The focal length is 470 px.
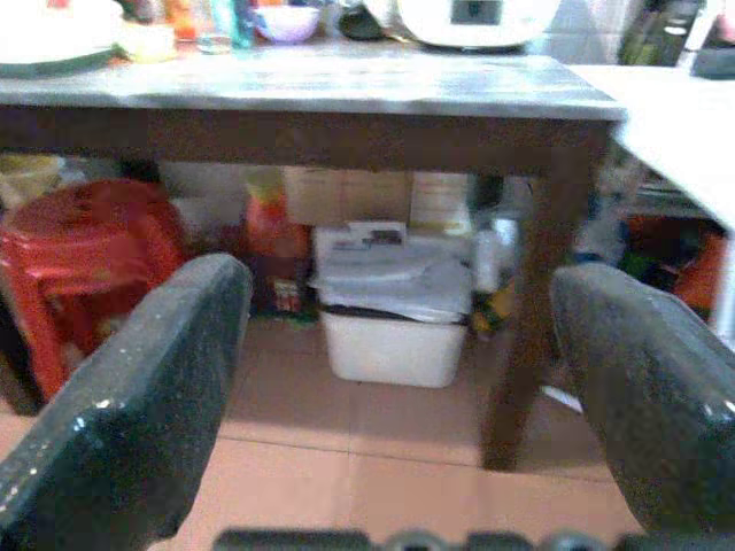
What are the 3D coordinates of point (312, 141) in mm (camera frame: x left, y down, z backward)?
(66, -158, -574)

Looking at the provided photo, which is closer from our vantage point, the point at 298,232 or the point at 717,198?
the point at 717,198

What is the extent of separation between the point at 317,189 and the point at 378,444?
58.3 cm

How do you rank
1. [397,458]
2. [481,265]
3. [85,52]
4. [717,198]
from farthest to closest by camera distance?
1. [481,265]
2. [397,458]
3. [85,52]
4. [717,198]

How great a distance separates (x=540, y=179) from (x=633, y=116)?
0.399 ft

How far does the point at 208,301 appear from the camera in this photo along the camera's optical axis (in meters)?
0.077

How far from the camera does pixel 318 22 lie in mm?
1049

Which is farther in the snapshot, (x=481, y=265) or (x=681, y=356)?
(x=481, y=265)

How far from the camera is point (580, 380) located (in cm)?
9.0

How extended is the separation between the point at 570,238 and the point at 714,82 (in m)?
0.299

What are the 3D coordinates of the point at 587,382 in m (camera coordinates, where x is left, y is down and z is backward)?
(-0.041, 0.021, -0.087)

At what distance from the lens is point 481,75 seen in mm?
639

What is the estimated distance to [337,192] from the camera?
3.596 feet

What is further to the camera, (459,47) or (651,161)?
(459,47)

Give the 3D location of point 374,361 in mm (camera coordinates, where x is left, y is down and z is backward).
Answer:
(-19, 205, -1053)

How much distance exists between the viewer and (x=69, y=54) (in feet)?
2.163

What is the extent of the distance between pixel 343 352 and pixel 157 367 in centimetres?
100.5

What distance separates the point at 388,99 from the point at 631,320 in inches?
18.92

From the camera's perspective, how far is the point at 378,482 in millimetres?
887

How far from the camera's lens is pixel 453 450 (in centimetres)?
94.0

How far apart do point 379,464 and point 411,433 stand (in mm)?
99

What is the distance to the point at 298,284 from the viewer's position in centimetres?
126.1

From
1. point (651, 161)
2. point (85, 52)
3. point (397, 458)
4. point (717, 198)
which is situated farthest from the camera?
point (397, 458)
